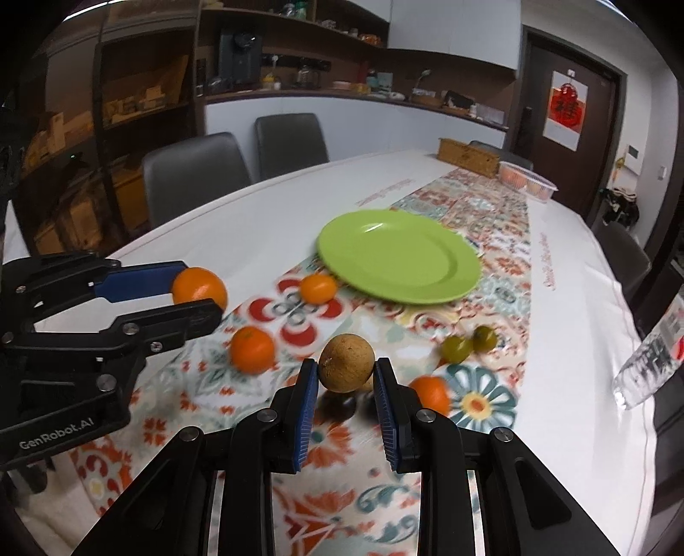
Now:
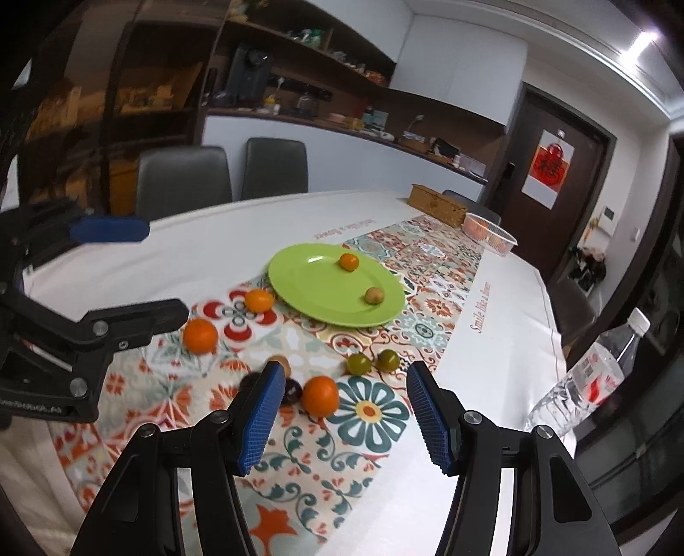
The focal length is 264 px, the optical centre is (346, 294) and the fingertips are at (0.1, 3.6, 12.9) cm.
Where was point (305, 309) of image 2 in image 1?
[377, 289]
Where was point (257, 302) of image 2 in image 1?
[317, 290]
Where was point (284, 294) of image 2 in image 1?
[346, 274]
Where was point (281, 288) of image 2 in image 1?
[342, 268]
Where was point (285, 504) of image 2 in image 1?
[402, 543]
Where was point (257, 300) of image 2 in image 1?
[317, 288]
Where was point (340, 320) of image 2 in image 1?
[420, 296]
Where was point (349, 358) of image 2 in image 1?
[443, 343]
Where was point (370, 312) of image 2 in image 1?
[448, 281]
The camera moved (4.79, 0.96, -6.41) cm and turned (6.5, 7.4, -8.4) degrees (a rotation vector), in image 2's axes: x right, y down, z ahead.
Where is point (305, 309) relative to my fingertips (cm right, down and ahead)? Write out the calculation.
In image 1: (377, 289)
Lens distortion: small
Corrected for the turn = (377, 289) rotated by (-6.5, -7.4, 8.4) degrees = (341, 321)
Parallax in x = 341 - 305 = 36 px
Pixels from centre = 341 - 346 = -5 px
Depth = (focal length * move right - pixels from centre * move ahead) / parallax = (264 * 4.79 - (-5) * (-6.41)) / 36 = (1264.56 - 32.05) / 36 = 1232.51 / 36 = 34.2 cm
Right of the camera = (x - centre x) * depth / focal length = (305 - 346) * 34.2 / 264 = -5.3 cm
Down from the camera = (y - centre y) * depth / focal length = (309 - 294) * 34.2 / 264 = 1.9 cm
From the fingertips = (right, down, depth) - fingertips = (-5.3, 1.9, 34.2) - (0.1, 3.6, 12.9) = (-5.4, -1.7, 21.3) cm
Is that point where the fingertips would close? no
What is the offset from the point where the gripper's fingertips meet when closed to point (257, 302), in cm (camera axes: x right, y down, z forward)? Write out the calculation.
In image 1: (317, 290)
Lens distortion: too large to triangulate
Depth ~ 31.9 cm
Right of the camera ~ -11.1 cm
Down from the camera ~ 1.0 cm
From the fingertips = (right, down, depth) - fingertips = (-11.1, 1.0, 31.9) - (0.1, 3.6, 12.9) = (-11.2, -2.6, 19.0) cm
Is that point where the fingertips would close? no
